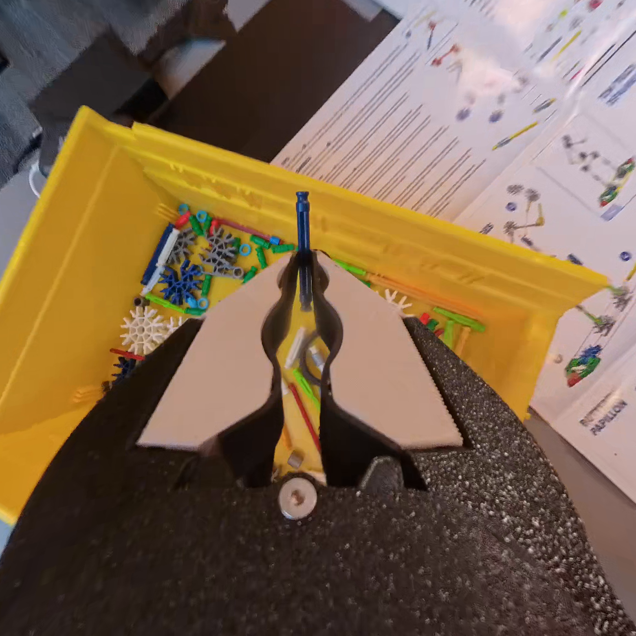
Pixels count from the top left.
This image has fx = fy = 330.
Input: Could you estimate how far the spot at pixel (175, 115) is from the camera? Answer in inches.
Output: 10.8 in.
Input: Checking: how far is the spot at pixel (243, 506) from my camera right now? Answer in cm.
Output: 5.3 cm.
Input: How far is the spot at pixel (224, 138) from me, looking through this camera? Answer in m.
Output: 0.269 m.
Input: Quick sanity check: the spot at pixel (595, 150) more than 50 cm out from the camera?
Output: No.
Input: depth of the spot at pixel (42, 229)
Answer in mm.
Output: 176 mm.
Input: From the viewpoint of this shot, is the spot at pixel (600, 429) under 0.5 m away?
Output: Yes.
